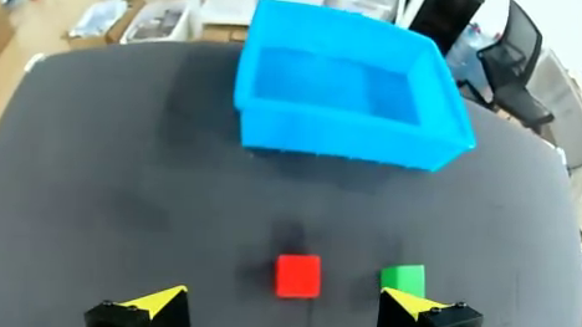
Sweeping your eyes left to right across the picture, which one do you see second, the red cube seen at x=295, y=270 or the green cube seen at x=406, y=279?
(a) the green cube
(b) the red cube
a
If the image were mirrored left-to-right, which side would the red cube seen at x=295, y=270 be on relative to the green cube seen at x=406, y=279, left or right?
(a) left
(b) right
b
